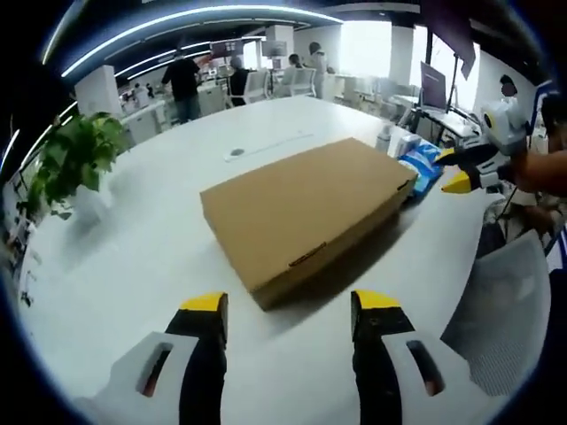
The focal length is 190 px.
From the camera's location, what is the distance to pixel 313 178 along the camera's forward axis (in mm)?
242

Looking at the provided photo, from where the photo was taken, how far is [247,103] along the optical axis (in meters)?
2.21

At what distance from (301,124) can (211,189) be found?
1.741ft

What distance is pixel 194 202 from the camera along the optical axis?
1.155 feet

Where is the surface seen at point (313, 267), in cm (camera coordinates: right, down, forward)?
(2.4, 6.0, 18.9)

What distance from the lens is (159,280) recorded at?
22.7 cm

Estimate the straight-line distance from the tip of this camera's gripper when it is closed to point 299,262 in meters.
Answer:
0.04

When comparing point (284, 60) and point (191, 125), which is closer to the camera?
point (191, 125)

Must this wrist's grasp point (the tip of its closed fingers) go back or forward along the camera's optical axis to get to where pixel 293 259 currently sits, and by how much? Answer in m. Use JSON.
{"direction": "forward", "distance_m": 0.036}

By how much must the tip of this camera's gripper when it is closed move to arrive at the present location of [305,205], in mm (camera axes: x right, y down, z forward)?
(19, -56, 83)

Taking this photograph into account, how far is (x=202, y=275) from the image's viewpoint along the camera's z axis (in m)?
0.24

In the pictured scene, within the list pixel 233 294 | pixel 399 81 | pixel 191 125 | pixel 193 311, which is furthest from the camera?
pixel 399 81

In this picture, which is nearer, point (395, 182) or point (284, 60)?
point (395, 182)

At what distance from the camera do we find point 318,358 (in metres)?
0.16

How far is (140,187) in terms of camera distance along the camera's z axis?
40.9cm

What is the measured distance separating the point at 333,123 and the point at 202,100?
103.01 inches

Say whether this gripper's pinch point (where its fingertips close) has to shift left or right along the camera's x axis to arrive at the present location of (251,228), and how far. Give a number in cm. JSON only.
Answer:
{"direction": "left", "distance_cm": 3.7}

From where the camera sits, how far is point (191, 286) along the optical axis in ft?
0.74

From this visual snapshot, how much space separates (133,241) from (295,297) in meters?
0.33

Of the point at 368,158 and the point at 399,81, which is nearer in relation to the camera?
the point at 368,158

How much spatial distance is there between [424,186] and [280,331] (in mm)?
392

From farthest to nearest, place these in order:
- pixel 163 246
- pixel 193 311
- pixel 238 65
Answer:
pixel 238 65 → pixel 163 246 → pixel 193 311

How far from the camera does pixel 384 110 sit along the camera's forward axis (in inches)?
83.62

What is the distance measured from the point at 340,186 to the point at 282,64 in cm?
396.3

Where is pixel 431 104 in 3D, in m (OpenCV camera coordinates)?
(0.706, -0.534, 0.615)

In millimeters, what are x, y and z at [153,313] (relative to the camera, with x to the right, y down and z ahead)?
(-198, 149, 186)

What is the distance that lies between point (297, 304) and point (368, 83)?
4.88 metres
